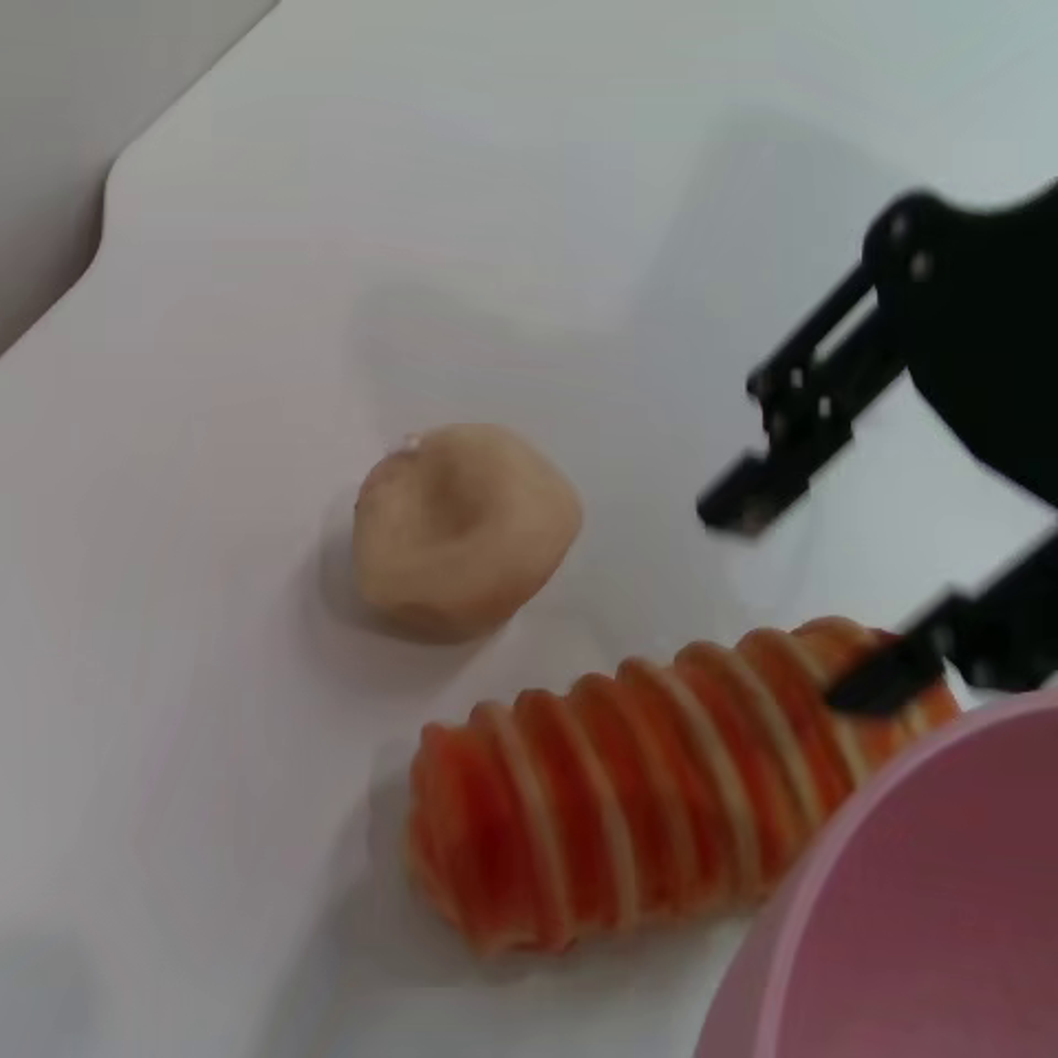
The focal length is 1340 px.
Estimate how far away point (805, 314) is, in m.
0.45
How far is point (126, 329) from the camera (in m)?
0.42
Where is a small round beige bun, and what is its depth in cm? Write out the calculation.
Location: (468, 519)
Edges: (375, 610), (534, 451)
Size in pixels = sqrt((534 - 375)^2 + (610 - 451)^2) = 225 px
Physical size ≈ 5.8 cm
Depth = focal length * physical size / size in pixels = 1340 * 5.8 / 225 = 34.5 cm
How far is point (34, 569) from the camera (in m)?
0.37
